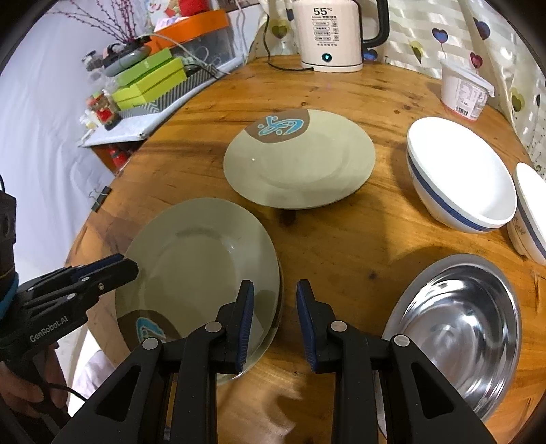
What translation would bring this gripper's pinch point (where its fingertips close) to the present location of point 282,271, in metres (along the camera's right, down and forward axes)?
(0.006, -0.007, 0.026)

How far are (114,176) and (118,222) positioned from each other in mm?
970

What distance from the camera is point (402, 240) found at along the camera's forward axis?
146 mm

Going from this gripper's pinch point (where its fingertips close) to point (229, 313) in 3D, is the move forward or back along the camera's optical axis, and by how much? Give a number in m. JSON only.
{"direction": "back", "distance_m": 0.040}

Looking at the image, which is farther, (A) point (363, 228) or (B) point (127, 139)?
(B) point (127, 139)

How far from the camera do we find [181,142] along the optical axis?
0.921 feet

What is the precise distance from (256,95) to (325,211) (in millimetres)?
275

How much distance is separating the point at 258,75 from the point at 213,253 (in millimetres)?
431

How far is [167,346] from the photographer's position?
2.61 inches

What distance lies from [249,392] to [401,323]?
0.356 ft

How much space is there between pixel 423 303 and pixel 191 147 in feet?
1.03

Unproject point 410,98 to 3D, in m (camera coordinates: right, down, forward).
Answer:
(0.238, -0.230, 0.250)

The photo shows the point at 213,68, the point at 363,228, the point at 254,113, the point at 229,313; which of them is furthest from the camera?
the point at 213,68

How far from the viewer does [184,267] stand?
15.8 centimetres

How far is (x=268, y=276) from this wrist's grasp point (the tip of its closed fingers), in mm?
9

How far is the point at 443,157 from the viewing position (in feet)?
0.36

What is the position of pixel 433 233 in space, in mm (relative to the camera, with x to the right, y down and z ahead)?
(138, 2, 141)

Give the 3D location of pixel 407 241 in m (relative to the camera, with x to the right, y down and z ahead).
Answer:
(0.109, 0.008, 0.144)

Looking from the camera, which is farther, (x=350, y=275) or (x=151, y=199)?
(x=151, y=199)

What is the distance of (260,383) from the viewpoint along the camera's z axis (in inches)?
4.60

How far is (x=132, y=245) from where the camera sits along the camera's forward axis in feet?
0.53

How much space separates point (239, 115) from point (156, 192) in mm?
168

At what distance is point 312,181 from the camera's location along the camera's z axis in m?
0.18

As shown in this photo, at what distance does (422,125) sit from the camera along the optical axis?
12.4cm

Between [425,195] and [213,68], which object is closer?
[425,195]

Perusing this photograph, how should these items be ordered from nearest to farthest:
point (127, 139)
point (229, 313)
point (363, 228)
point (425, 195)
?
point (229, 313) → point (425, 195) → point (363, 228) → point (127, 139)

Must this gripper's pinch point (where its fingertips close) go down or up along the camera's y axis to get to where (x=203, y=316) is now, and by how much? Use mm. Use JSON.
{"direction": "down", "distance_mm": 24}
